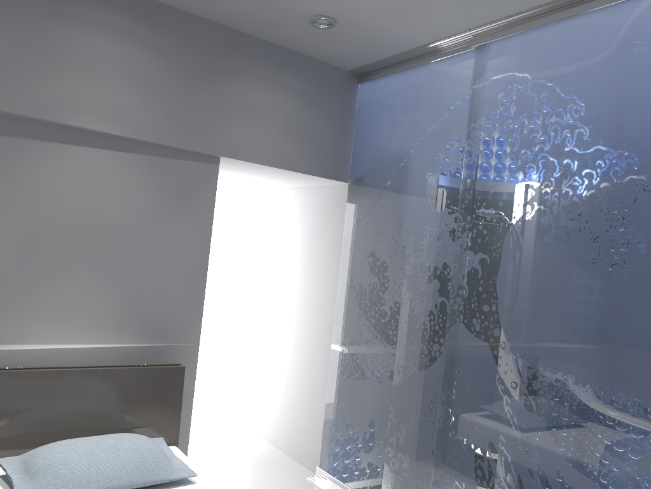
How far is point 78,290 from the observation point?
2.90 metres

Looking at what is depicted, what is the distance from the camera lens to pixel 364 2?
2785 millimetres

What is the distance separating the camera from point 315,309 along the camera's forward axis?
4.05m

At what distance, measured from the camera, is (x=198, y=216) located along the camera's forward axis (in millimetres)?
3250

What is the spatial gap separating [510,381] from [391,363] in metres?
0.84

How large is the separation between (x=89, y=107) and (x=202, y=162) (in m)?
0.66

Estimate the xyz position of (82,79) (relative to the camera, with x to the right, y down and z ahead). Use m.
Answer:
(-1.21, -0.82, 2.81)

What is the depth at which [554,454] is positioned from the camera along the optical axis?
2408mm

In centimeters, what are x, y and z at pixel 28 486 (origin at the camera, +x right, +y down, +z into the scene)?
(-114, 93, 217)

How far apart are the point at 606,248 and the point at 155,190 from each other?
2253 mm

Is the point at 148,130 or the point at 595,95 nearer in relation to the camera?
the point at 595,95

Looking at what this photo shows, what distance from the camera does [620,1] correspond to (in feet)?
7.76

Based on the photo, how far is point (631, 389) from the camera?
2175 mm

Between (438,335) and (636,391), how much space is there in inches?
41.5

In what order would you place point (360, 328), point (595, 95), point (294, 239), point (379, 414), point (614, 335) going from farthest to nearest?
point (294, 239), point (360, 328), point (379, 414), point (595, 95), point (614, 335)

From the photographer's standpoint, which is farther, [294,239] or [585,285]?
[294,239]

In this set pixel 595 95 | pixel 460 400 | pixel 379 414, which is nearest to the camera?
pixel 595 95

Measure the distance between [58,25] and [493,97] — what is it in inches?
85.6

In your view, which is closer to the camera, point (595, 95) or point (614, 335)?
point (614, 335)

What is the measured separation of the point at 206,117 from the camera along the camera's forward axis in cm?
322

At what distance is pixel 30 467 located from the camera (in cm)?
225

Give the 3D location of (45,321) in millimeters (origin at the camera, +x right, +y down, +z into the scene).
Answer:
(-1398, 382, 2815)

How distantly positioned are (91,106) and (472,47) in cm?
200
